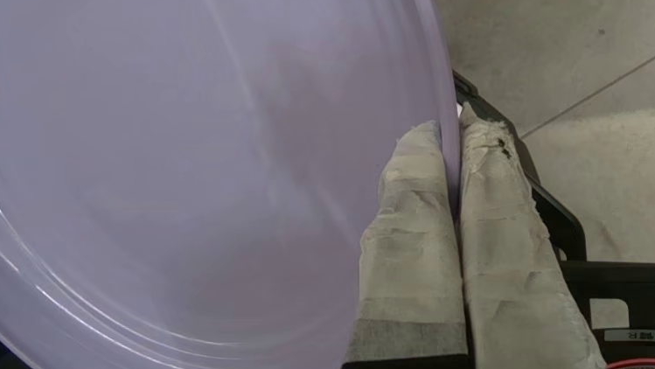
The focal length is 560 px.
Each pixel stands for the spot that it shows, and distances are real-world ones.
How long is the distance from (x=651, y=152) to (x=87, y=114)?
0.628 m

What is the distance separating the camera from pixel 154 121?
0.187 m

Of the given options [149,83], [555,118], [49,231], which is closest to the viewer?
[149,83]

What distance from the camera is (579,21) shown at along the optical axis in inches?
24.32

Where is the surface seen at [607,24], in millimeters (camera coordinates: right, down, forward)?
(321, -185, 605)

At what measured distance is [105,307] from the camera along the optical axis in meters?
0.215

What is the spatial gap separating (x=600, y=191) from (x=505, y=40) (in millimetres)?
221

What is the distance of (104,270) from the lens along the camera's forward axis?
0.213 m

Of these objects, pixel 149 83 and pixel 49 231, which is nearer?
pixel 149 83

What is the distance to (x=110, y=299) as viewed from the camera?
214 mm

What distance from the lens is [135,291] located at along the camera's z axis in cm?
21.1

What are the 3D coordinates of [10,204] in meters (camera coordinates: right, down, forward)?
(-0.110, 0.007, 0.214)

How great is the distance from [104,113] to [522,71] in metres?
0.575

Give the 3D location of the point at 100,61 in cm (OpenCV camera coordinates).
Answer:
(-7.0, -3.8, 18.5)

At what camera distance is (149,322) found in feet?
0.694

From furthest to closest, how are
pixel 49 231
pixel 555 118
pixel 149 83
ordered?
1. pixel 555 118
2. pixel 49 231
3. pixel 149 83

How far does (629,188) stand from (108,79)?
2.075 ft

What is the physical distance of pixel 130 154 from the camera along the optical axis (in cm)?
19.5

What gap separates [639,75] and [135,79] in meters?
0.601

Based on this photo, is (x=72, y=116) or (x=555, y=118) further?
(x=555, y=118)

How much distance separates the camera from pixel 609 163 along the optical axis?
2.119 feet

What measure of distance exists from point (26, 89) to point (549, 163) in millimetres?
611
